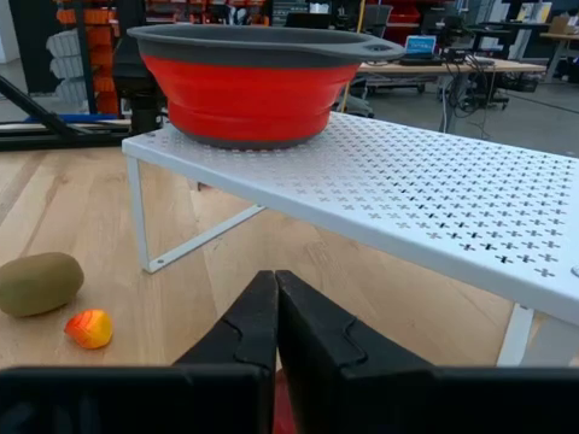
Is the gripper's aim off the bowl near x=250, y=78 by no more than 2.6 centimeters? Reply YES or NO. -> NO
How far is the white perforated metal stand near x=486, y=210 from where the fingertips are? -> 17.7 centimeters from the fingertips.
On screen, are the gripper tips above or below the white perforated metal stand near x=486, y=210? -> In the image, the gripper tips are below the white perforated metal stand near x=486, y=210.
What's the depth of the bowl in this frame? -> I'd estimate 24.5 centimeters.
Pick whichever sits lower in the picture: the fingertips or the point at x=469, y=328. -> In the picture, the point at x=469, y=328 appears lower than the fingertips.
